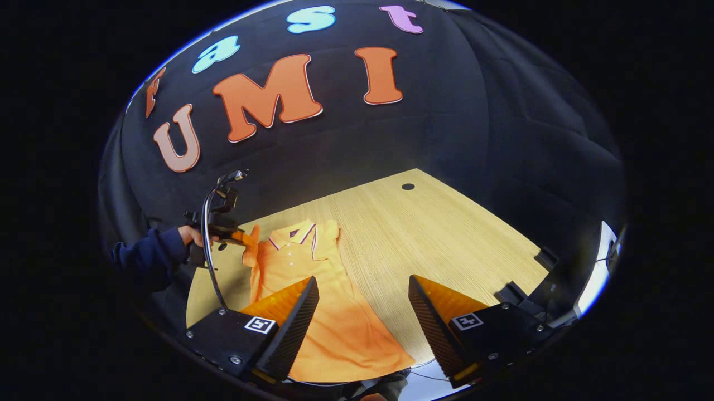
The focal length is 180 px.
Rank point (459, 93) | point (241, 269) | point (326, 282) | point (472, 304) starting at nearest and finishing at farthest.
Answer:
point (472, 304) < point (326, 282) < point (241, 269) < point (459, 93)

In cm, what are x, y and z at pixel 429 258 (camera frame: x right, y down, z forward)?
(16.7, 14.2, 38.0)

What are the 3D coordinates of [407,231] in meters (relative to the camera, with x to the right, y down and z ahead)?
(0.135, 0.082, 0.479)

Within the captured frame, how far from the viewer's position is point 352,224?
559 mm

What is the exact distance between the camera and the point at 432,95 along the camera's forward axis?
0.57m

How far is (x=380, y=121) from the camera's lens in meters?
0.61

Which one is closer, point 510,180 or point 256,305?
point 256,305

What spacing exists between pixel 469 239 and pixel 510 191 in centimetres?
54.1

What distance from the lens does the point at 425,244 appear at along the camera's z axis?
0.42 m

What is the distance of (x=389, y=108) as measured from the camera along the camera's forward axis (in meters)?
0.58

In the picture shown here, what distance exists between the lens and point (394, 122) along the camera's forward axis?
621 mm

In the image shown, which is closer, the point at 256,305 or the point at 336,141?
the point at 256,305

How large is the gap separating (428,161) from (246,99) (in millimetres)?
823

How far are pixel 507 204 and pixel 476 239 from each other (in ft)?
1.81

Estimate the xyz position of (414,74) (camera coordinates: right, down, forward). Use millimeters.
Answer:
(220, -583, 492)

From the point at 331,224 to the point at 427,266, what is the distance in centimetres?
30.8

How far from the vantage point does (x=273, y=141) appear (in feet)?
1.77

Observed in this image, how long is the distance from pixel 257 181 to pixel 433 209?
651mm

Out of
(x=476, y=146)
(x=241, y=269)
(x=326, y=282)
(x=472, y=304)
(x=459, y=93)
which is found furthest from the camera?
(x=476, y=146)

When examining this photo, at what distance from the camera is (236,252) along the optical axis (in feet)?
1.72

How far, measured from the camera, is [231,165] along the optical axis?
1.762 feet

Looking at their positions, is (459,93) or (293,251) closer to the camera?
(293,251)

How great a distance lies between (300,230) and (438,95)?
824mm
